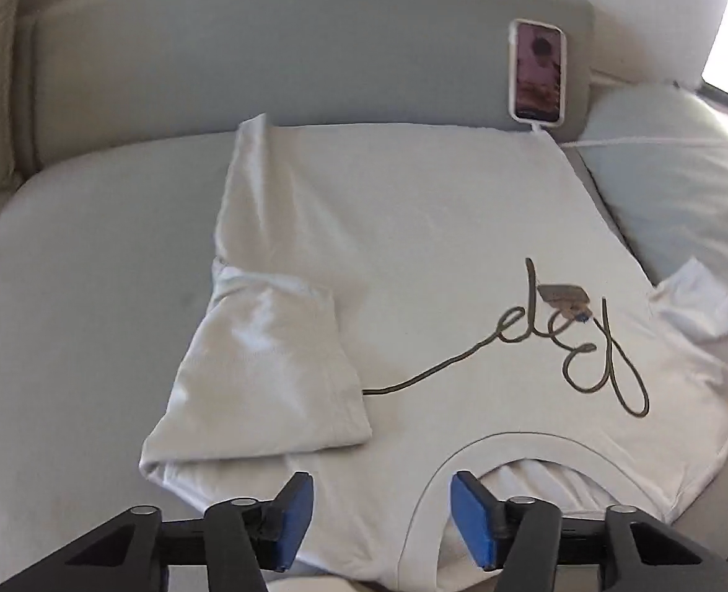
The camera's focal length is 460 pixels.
The direct distance between the white T-shirt at (428, 258) and the phone at (537, 70) works out to 40.5 cm.
The distance separating the spot at pixel (548, 17) and the spot at pixel (254, 69) is roughly 43.3 cm.
The distance between the camera and the white T-shirt at (428, 258) comes out to 40.4 cm.
A string stretched from the spot at pixel (595, 443) to the spot at pixel (538, 217) would measure 27.6 cm.
The actual distance between the spot at pixel (407, 546) and the spot at pixel (659, 180) is close to 54.1 cm.
In this image, the depth of the phone at (537, 70) is roughly 58.8 cm.
The estimated depth of the spot at pixel (538, 217) from the camera is 46.6 cm.
The spot at pixel (407, 546) lies at roughly 20.8 cm from the camera.
